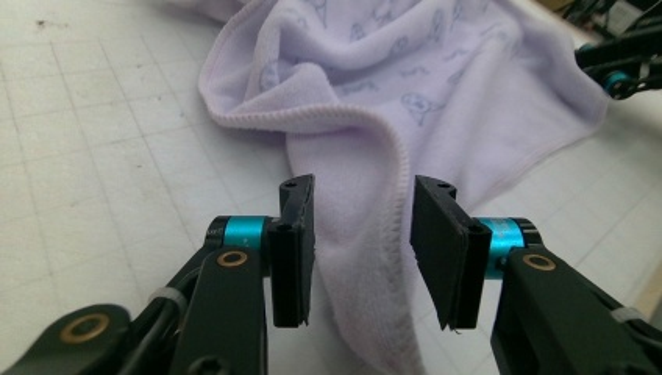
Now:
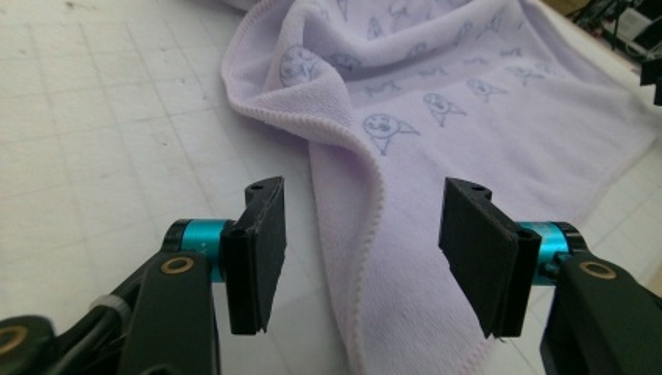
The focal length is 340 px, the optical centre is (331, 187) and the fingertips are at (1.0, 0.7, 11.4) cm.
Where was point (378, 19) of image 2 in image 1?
[361, 25]
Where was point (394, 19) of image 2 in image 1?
[378, 24]
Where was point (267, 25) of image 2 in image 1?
[245, 37]
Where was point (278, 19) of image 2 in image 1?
[255, 30]
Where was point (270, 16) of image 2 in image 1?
[248, 26]
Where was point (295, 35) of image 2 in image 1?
[272, 45]
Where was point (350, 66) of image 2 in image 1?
[331, 71]
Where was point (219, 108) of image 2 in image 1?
[197, 126]
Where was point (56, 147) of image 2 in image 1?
[23, 176]
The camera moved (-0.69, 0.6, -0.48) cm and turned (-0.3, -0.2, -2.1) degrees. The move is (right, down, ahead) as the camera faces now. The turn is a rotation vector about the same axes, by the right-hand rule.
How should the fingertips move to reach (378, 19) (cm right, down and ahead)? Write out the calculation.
Match in image 1: (361, 25)
Lens distortion: small
With the camera's turn undone = (361, 25) rotated by (0.3, 0.2, 2.1) degrees = (368, 24)
Parallax in x = 368 − 378 = -10 px
Pixels from centre = 368 − 331 = 37 px
Depth = (focal length × move right − pixels from centre × move ahead) ÷ parallax = (340 × (-0.69) − 37 × (-0.48)) ÷ (-10) = (-234.6 − (-17.76)) ÷ (-10) = -216.84 ÷ (-10) = 21.7 cm
Right of the camera = (x − centre x) × depth ÷ focal length = (378 − 331) × 21.7 ÷ 340 = 3.0 cm
Down from the camera = (y − centre y) × depth ÷ focal length = (19 − 187) × 21.7 ÷ 340 = -10.7 cm
Offset = (right, down, depth) − fingertips = (3.0, -10.7, 21.7) − (1.0, 0.7, 11.4) = (2.0, -11.4, 10.3) cm
Would closing now pinch that exact spot? no
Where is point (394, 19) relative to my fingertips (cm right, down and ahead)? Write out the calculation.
Match in image 1: (378, 24)
Lens distortion: small
With the camera's turn undone = (378, 24) rotated by (0.3, 0.2, 2.1) degrees = (385, 24)
Parallax in x = 385 − 394 = -9 px, too small to triangulate
Depth by eye ≈ 22.0 cm
Right of the camera = (x − centre x) × depth ÷ focal length = (394 − 331) × 22.0 ÷ 340 = 4.1 cm
Down from the camera = (y − centre y) × depth ÷ focal length = (19 − 187) × 22.0 ÷ 340 = -10.9 cm
Offset = (right, down, depth) − fingertips = (4.1, -10.9, 22.0) − (1.0, 0.7, 11.4) = (3.1, -11.6, 10.6) cm
Would closing now pinch that exact spot? no
